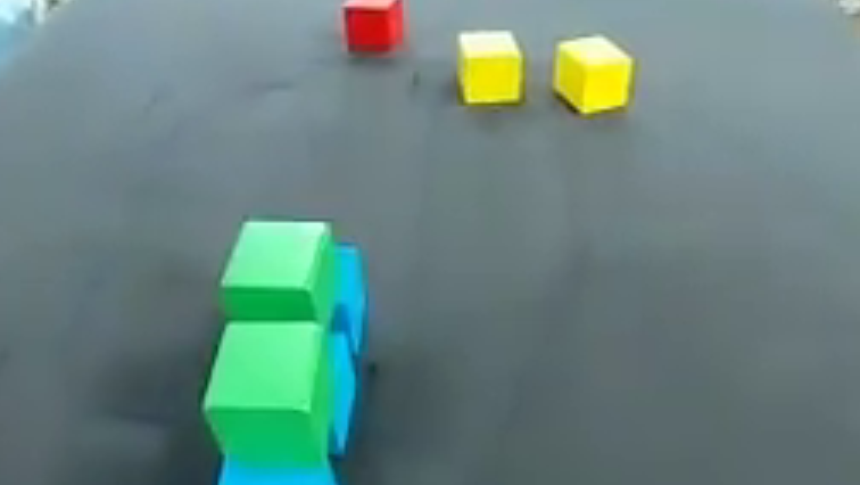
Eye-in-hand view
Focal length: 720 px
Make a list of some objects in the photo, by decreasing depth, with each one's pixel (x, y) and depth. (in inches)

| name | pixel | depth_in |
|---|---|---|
| yellow cube | [489, 63] | 14.6 |
| yellow cube | [592, 76] | 14.2 |
| blue cube | [349, 319] | 10.0 |
| green cube | [278, 271] | 8.5 |
| green cube | [267, 394] | 7.3 |

